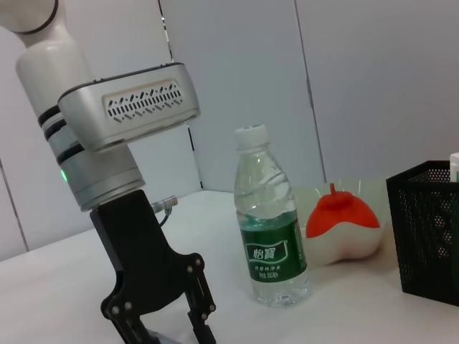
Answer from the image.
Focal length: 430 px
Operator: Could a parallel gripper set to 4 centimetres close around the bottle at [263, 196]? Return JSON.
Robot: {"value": false}
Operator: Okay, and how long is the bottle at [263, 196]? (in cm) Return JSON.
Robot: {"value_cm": 17.5}
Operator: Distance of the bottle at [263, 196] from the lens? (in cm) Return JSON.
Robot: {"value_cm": 41.0}
